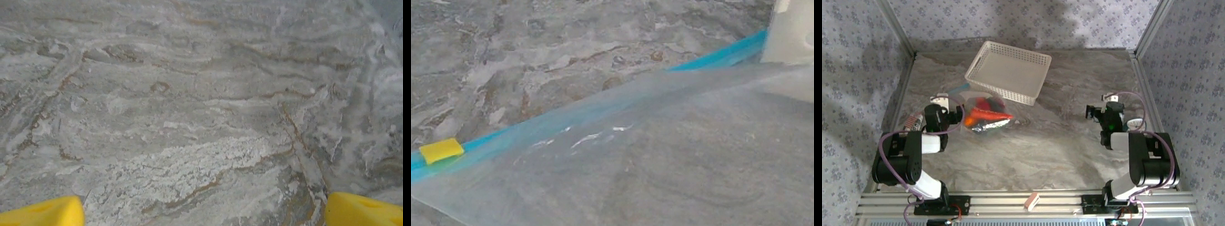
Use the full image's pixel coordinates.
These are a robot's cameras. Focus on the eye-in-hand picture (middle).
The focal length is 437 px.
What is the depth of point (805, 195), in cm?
18.1
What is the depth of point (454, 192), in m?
0.189
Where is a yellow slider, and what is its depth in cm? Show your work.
Position in the image: (441, 151)
Edge pixels: (422, 156), (460, 144)
Apparent size = √((460 − 422)² + (156 − 144)²) = 40 px
Actual size ≈ 1.8 cm
Depth = focal length × actual size / apparent size = 437 × 1.8 / 40 = 19.7 cm
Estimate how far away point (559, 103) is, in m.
0.219
